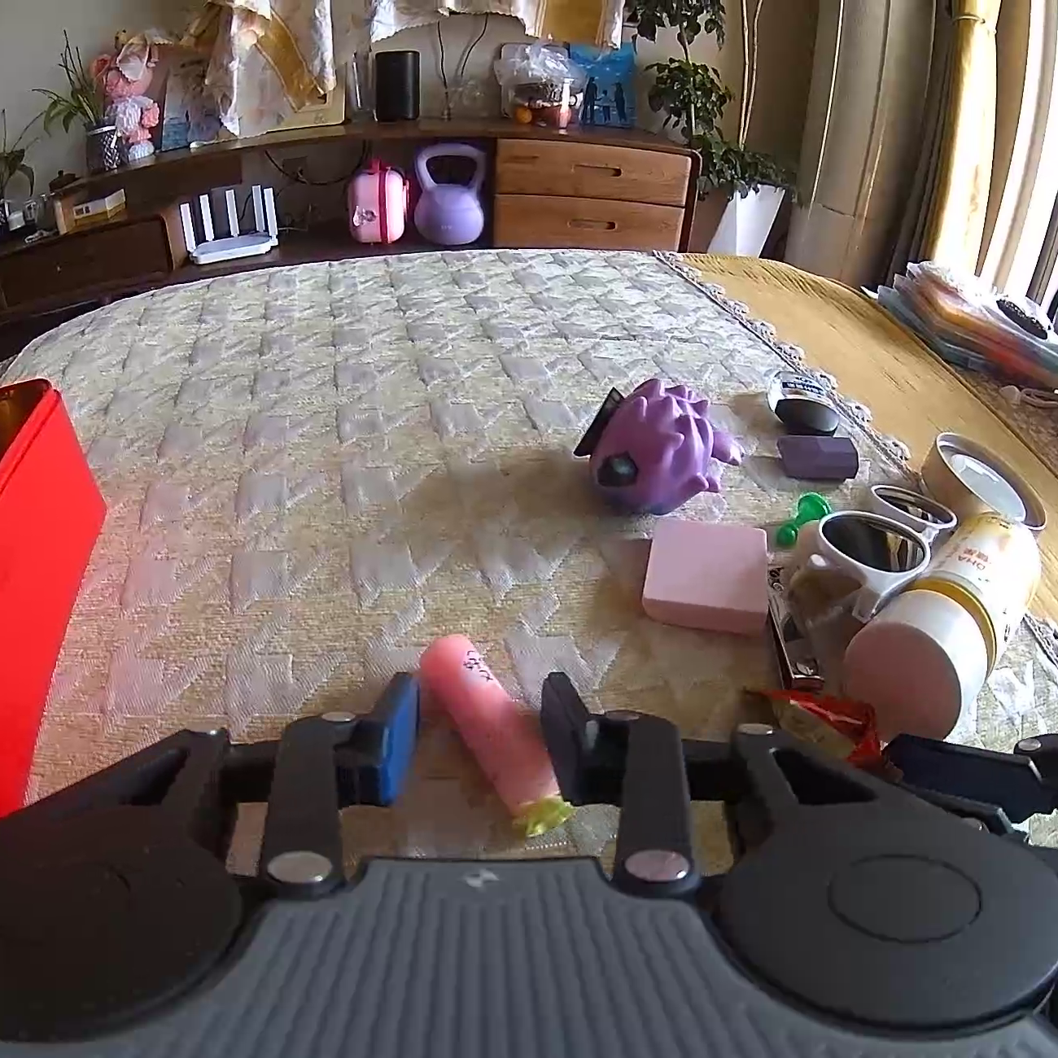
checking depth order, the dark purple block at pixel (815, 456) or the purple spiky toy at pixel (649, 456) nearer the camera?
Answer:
Depth-wise, of the dark purple block at pixel (815, 456) and the purple spiky toy at pixel (649, 456), the nearer is the purple spiky toy.
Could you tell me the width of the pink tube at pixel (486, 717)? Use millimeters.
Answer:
The pink tube at pixel (486, 717) measures 19 mm across.
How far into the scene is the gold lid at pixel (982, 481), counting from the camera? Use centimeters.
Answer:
In camera coordinates, the gold lid at pixel (982, 481) has a depth of 22.7 cm.
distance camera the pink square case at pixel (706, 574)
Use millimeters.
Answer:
Measured from the camera, the pink square case at pixel (706, 574) is 193 mm away.
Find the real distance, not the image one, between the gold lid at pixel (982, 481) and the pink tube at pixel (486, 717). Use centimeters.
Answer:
The straight-line distance between the gold lid at pixel (982, 481) and the pink tube at pixel (486, 717) is 27.1 cm.
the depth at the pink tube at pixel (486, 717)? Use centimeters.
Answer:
The camera sees the pink tube at pixel (486, 717) at a depth of 15.2 cm.
